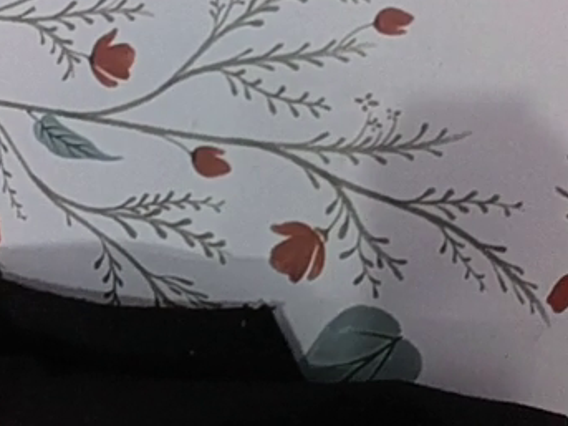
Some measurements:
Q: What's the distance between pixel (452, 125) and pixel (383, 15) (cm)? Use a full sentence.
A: Taking depth into account, pixel (452, 125) and pixel (383, 15) are 2.4 centimetres apart.
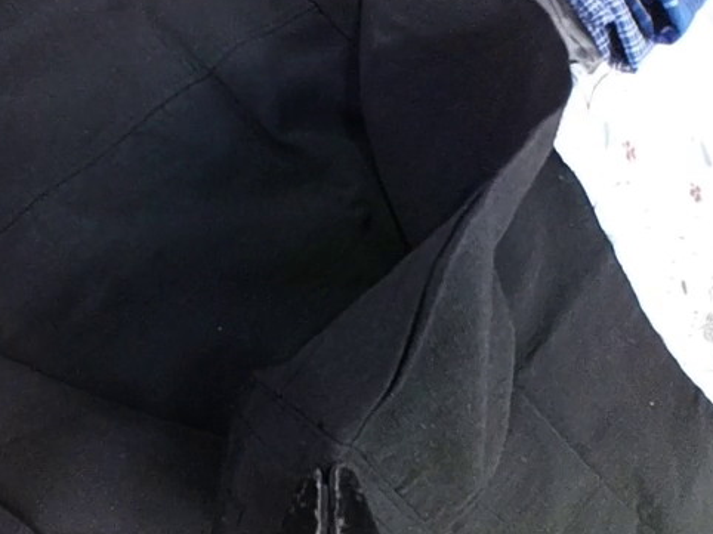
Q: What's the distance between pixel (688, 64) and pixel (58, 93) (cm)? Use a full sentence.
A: Taking depth into account, pixel (688, 64) and pixel (58, 93) are 46.6 centimetres apart.
